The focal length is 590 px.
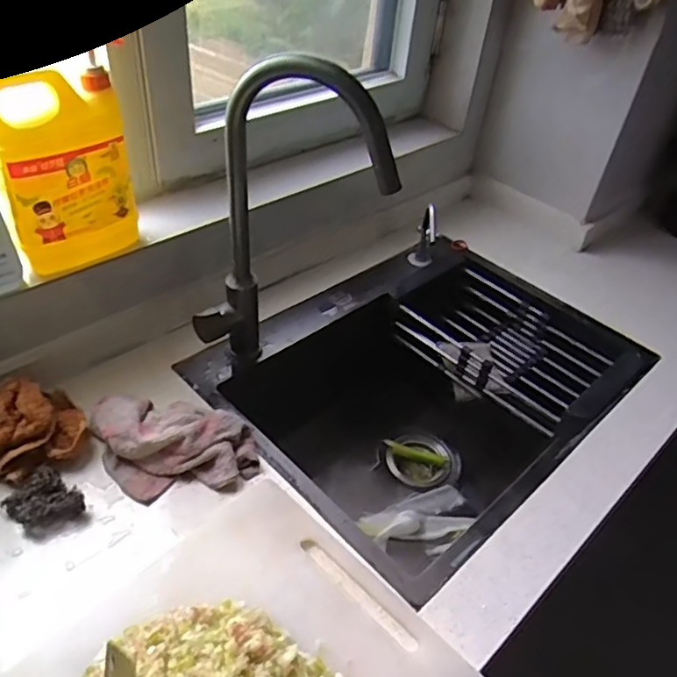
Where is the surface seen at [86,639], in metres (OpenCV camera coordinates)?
(-0.240, 0.287, 0.566)

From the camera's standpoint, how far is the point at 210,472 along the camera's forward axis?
0.71 meters

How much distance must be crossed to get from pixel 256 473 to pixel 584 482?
458 millimetres

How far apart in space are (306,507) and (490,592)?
0.22 meters

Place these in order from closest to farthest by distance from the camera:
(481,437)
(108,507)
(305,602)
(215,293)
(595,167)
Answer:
(305,602), (108,507), (215,293), (595,167), (481,437)

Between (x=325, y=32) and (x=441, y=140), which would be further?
(x=325, y=32)

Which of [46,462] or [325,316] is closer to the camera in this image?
[46,462]

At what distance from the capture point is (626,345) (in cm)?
103.3

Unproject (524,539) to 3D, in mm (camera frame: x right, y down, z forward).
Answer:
(225, 243, 716)

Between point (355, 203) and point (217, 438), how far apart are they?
60.7cm

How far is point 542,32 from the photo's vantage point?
107.2 cm

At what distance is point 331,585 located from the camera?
0.62 metres

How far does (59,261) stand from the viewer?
75.2 centimetres

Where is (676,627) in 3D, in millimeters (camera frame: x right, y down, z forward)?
(864, 739, 1519)

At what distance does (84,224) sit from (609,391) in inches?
31.18

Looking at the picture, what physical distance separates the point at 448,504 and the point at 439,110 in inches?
33.34

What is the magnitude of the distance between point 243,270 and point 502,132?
0.73m

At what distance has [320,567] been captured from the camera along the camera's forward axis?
63.5cm

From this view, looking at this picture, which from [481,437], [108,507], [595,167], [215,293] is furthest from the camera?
[481,437]

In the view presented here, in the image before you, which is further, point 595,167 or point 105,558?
point 595,167

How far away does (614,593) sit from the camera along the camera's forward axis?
164.5cm

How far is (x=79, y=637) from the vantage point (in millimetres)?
568

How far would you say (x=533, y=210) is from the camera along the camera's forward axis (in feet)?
4.31
